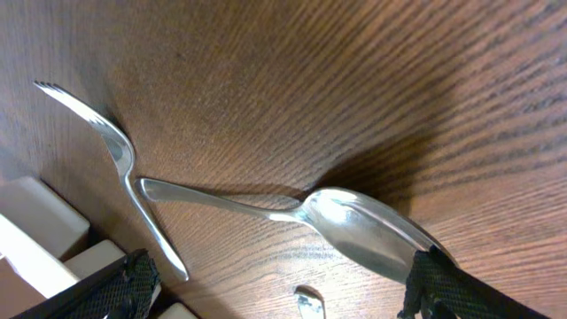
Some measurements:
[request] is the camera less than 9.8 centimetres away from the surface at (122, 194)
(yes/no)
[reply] no
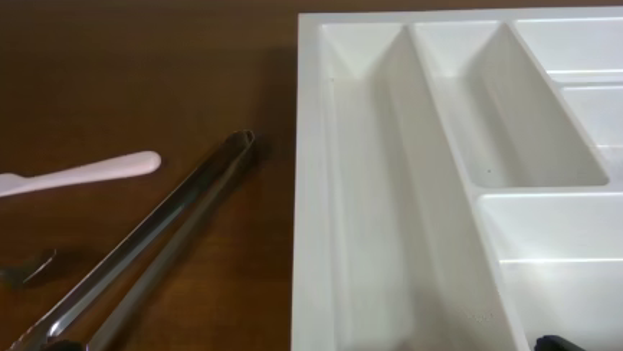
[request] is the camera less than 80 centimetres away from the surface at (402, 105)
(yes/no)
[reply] yes
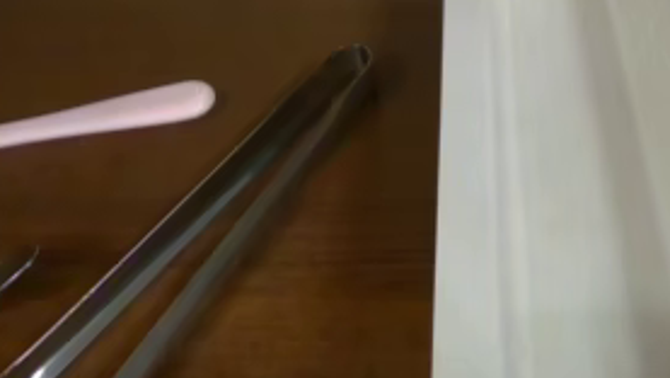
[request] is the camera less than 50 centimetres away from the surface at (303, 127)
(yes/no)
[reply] yes
